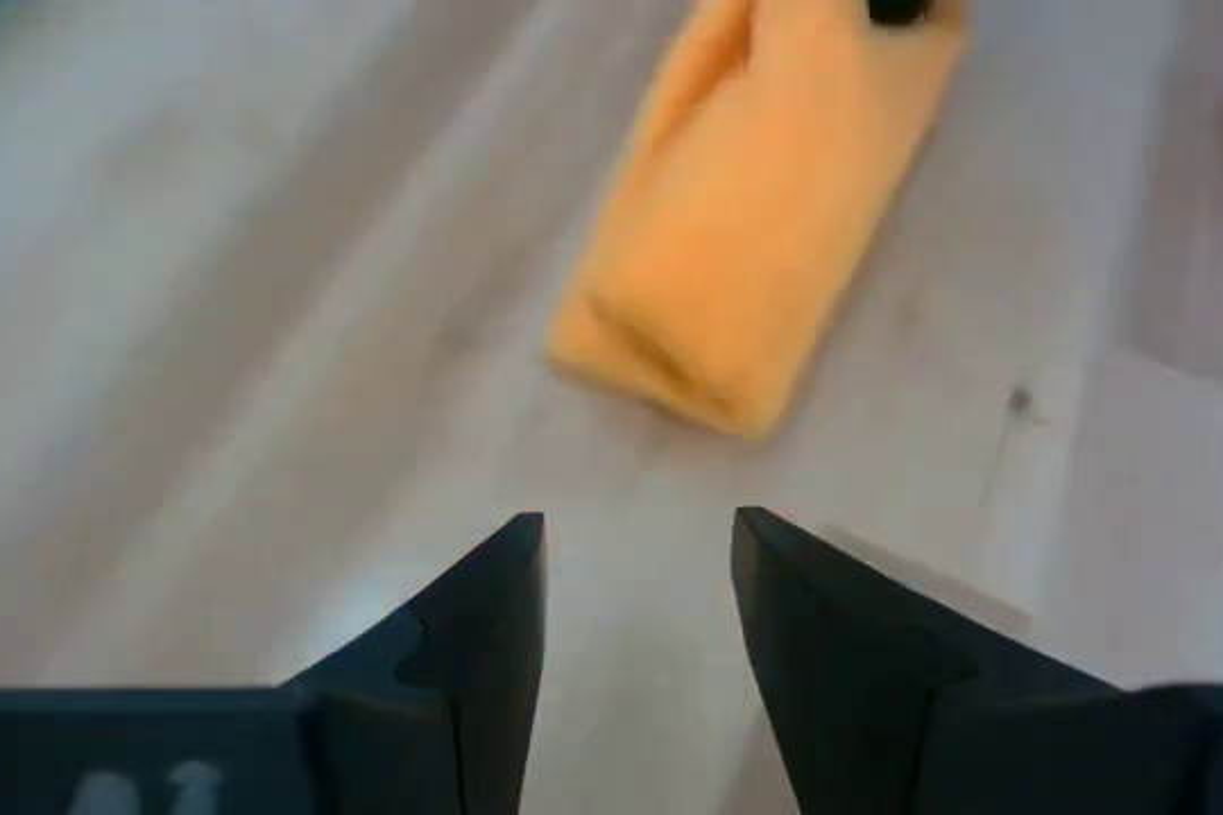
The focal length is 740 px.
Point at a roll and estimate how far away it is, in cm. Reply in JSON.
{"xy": [755, 216], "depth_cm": 16.7}
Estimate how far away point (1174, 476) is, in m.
0.16
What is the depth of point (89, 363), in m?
0.19
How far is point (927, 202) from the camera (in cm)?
19.8
